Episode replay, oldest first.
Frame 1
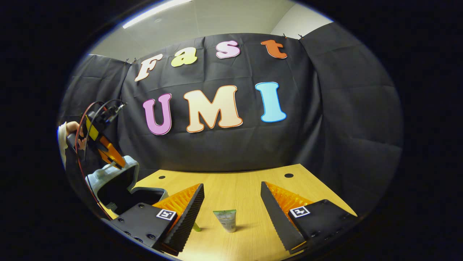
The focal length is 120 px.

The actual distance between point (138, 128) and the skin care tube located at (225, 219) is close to 0.95m.
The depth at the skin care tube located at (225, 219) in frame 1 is 0.23m.
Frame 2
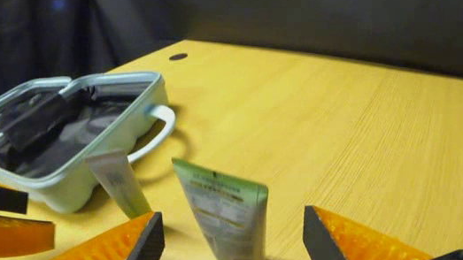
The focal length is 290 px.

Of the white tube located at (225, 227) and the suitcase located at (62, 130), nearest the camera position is the white tube.
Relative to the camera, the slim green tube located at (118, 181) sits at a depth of 0.23m.
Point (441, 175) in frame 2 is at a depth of 0.28m.
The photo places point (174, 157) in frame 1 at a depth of 0.76m.
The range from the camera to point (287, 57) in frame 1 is 0.69m.
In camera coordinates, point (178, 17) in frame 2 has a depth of 0.80m.
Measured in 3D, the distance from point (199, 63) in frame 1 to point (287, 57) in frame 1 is 0.74m.
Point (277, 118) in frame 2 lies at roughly 0.45m from the camera.
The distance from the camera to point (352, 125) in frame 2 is 0.40m.
